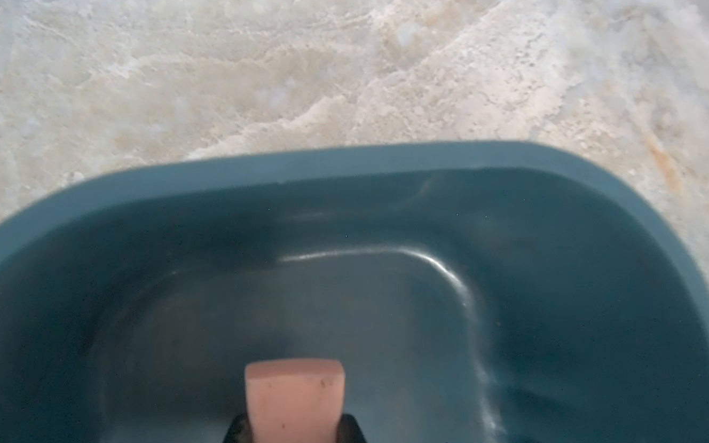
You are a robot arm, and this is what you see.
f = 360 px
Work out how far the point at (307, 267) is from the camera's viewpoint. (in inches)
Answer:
Roughly 4.8 in from the viewpoint.
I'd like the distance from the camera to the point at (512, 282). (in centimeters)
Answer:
About 12.5 cm from the camera.
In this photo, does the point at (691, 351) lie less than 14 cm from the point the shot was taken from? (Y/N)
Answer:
Y
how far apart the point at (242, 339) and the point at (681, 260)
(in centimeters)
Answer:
Approximately 11.3 cm.
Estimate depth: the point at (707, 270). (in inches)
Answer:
Roughly 7.5 in.
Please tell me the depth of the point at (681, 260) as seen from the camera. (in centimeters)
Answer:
The camera is 9.0 cm from the point at (681, 260).
